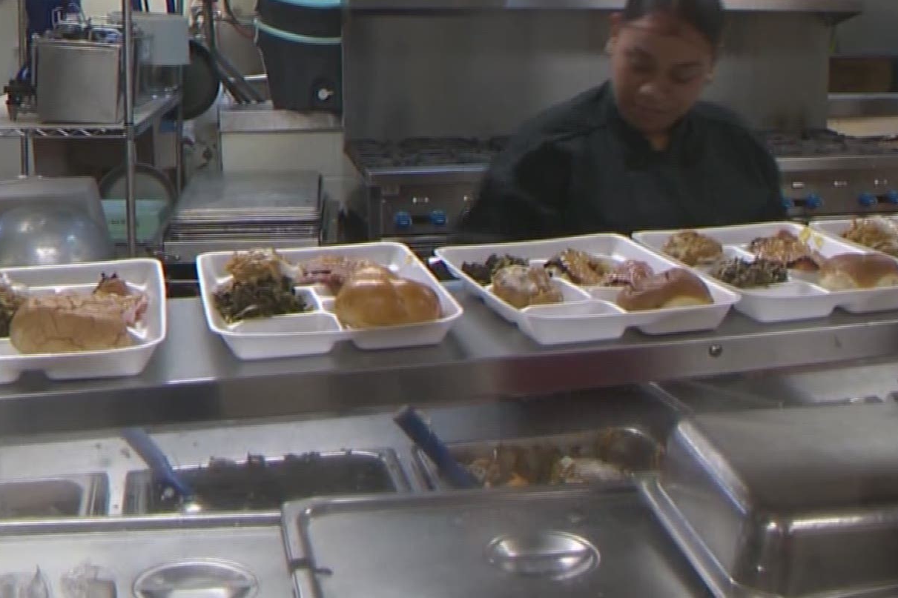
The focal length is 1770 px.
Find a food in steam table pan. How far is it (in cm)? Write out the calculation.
Position in the image: (274, 483)
Edges: (149, 497), (388, 471)
Size in the image = √((388 - 149)² + (497 - 471)²) = 240 px
Real size ≈ 25.2 cm
Distance from the camera = focal length × real size / size in the image = 1770 × 25.2 / 240 = 185.8 cm
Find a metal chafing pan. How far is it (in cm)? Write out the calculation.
Position in the image: (488, 544)
Edges: (287, 544), (680, 553)
Size in the image = √((680 - 287)² + (553 - 544)²) = 393 px
Real size ≈ 36.8 cm
Distance from the camera = focal length × real size / size in the image = 1770 × 36.8 / 393 = 165.7 cm
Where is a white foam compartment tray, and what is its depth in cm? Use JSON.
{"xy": [799, 285], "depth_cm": 173.0}
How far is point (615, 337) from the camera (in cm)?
161.4
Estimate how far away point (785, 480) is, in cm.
165.6
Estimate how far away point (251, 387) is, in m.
1.49
